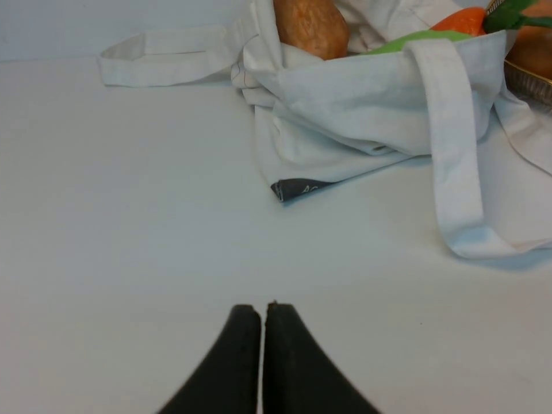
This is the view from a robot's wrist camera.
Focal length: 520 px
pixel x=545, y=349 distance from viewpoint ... 10.7 inches
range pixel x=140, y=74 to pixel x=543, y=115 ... 14.0 inches
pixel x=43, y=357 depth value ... 10.6 inches
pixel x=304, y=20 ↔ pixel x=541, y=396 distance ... 12.8 inches
